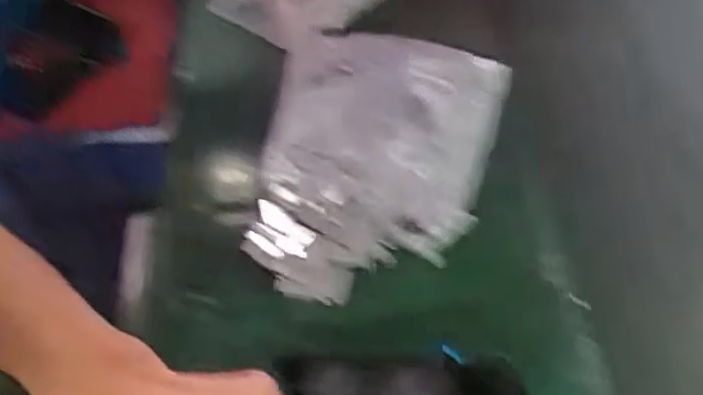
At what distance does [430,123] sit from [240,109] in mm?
204

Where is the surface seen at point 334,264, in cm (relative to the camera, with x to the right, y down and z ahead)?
(-1.2, 4.6, 44.2)

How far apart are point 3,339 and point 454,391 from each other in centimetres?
23.2

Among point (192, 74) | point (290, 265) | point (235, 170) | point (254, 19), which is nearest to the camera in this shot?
point (290, 265)

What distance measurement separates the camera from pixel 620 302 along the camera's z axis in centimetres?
131.9

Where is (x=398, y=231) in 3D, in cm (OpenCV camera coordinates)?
(3.4, 2.4, 45.8)

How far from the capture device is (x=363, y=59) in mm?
510

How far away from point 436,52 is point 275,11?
0.156m

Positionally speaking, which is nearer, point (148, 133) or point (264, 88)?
point (264, 88)

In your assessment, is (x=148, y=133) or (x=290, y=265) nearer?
(x=290, y=265)

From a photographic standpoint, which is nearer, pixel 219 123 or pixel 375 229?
pixel 375 229

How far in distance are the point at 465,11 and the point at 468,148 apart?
0.295 meters

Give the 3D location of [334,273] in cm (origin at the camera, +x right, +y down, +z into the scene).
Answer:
(-1.1, 5.2, 43.9)

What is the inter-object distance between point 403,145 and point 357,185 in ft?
0.149

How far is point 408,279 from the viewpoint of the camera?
43.7 cm

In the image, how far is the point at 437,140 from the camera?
0.458 metres

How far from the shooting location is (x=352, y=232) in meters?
0.454

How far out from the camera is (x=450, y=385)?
12.06 inches

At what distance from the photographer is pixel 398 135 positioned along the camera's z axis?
46.5 centimetres

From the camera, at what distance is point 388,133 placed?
0.468 m

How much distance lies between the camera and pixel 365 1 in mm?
588

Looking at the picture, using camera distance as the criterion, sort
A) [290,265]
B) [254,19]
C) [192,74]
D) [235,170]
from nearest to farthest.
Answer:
1. [290,265]
2. [254,19]
3. [192,74]
4. [235,170]

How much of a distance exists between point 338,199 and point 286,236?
0.046 metres
